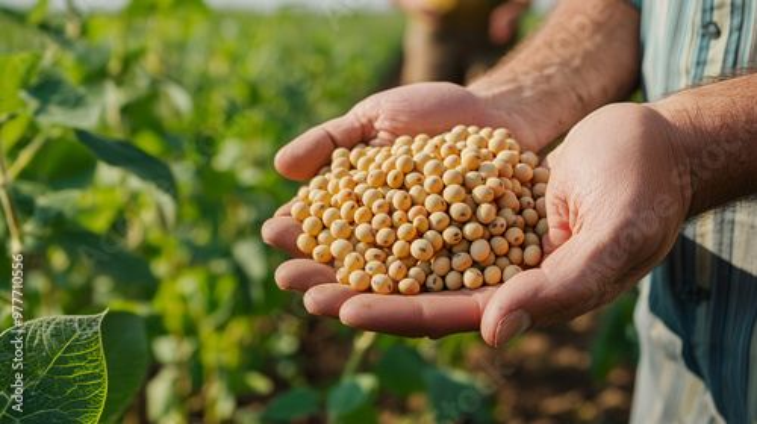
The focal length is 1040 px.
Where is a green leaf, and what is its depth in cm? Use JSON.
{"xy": [130, 161], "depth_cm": 51.8}
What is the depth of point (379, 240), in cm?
51.1
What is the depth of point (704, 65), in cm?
50.9
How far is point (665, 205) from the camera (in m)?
0.43
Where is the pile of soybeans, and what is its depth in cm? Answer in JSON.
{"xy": [427, 211], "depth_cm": 51.9}
